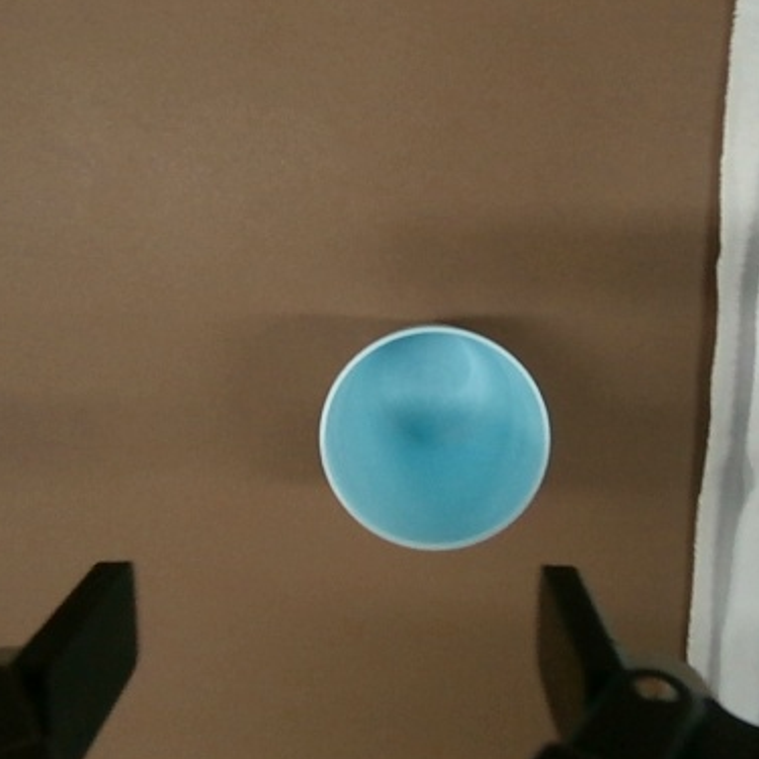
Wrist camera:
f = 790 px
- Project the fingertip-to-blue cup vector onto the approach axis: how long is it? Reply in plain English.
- About 17.0 centimetres along the axis.
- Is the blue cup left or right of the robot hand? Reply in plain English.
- The blue cup? right.
